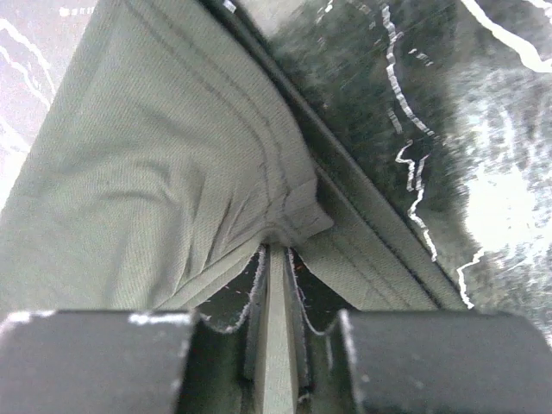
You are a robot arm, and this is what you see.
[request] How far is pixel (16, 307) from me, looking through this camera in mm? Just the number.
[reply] 236
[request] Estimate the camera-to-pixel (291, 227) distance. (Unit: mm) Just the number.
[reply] 141
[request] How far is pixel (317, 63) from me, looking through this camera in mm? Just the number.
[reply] 113
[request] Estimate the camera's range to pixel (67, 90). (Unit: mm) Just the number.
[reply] 145
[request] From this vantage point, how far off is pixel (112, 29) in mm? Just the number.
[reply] 127
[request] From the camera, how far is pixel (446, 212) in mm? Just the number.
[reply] 122
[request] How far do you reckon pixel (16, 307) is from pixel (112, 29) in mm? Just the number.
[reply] 213
